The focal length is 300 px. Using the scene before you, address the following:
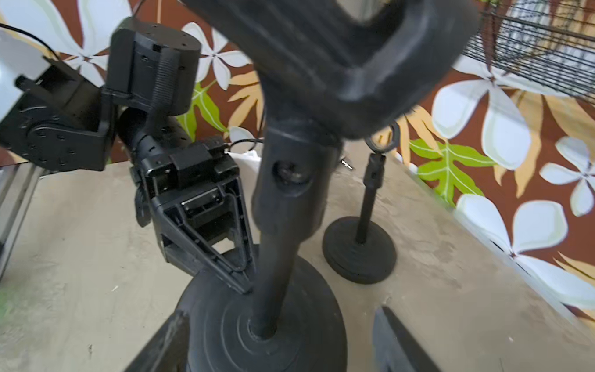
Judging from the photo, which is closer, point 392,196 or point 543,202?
point 543,202

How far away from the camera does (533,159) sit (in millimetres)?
469

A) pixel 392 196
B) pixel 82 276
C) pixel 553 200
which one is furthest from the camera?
pixel 392 196

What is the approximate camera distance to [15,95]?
0.658 feet

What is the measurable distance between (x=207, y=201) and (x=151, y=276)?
0.867 ft

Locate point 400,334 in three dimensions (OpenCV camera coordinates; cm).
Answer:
(2.7, 3.7, 8.5)

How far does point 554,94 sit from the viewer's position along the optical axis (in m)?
0.424

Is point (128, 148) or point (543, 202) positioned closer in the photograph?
point (128, 148)

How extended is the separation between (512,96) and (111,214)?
67.4cm

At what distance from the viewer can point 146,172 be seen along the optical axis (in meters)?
0.197

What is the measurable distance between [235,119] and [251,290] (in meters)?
0.566

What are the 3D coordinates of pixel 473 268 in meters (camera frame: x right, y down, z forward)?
(0.268, 0.114, 0.486)

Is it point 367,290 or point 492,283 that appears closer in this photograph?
point 367,290

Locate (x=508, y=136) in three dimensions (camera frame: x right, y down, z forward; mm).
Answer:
(337, -76, 492)

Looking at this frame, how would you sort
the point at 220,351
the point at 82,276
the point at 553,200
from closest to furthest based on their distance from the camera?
1. the point at 220,351
2. the point at 82,276
3. the point at 553,200

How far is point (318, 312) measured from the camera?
0.212 meters

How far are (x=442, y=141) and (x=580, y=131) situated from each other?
211 millimetres

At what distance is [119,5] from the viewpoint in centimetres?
46.9

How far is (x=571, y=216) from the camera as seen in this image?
0.446 metres

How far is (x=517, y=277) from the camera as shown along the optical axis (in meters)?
0.485

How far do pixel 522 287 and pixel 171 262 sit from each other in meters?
0.497

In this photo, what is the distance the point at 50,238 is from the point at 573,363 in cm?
72.5

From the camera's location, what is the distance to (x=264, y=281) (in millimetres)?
143
